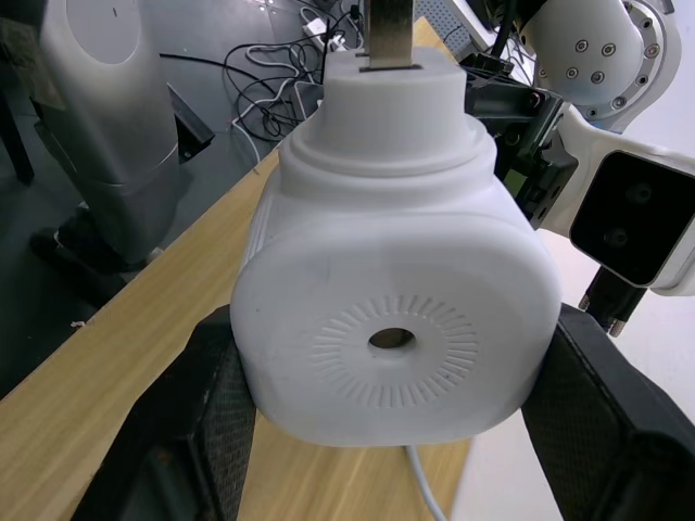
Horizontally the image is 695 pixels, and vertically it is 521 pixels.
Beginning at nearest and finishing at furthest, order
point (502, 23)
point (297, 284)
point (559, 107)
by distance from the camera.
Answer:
1. point (297, 284)
2. point (559, 107)
3. point (502, 23)

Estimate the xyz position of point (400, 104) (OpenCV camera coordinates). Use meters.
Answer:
(0.008, -0.023, 0.062)

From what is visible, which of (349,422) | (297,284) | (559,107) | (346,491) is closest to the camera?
(297,284)

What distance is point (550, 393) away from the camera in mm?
79

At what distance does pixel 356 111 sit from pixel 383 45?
1.5 centimetres

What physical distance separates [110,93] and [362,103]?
320 millimetres

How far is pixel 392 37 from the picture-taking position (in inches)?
2.73

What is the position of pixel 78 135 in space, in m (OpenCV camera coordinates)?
(-0.210, -0.099, 0.324)

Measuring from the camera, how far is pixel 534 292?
69 millimetres

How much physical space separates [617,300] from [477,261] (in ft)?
0.432

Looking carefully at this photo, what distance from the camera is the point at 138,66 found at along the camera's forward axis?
1.037 feet

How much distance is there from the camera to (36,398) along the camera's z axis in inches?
7.74

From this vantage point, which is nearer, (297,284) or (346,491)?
(297,284)

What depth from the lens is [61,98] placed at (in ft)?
0.964

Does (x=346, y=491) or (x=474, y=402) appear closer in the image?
(x=474, y=402)

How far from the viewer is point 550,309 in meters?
0.072

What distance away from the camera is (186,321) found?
0.248 m

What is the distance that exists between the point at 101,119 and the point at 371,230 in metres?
0.334

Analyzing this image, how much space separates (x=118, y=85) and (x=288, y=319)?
32.1 cm

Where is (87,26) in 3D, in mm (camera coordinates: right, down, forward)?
(-171, -154, 271)

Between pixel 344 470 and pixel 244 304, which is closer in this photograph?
pixel 244 304

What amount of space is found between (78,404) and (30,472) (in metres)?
0.032

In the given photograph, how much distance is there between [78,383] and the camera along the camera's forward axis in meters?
0.208
